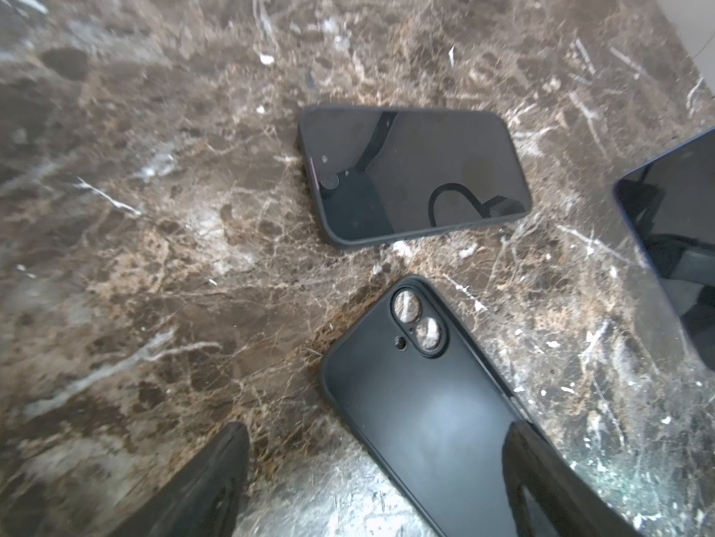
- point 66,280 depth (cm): 12.0
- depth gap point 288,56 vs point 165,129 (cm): 3.0
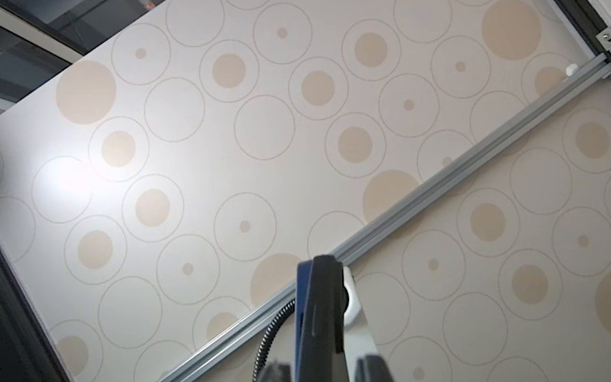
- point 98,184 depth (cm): 76.7
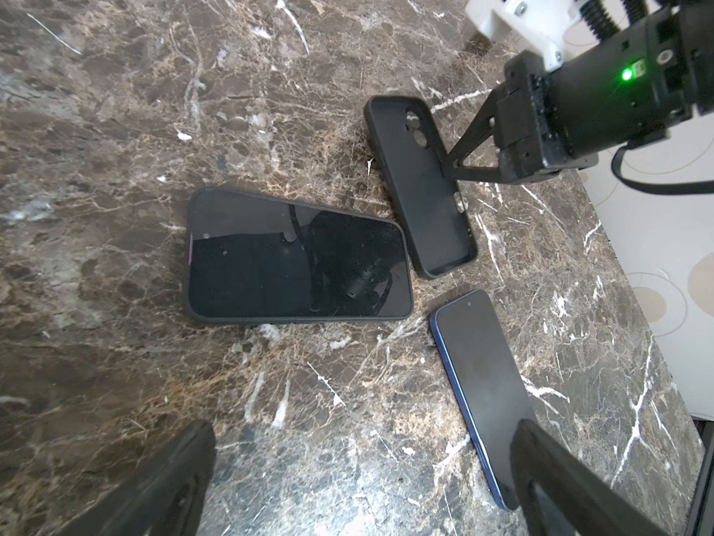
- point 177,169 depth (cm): 17.9
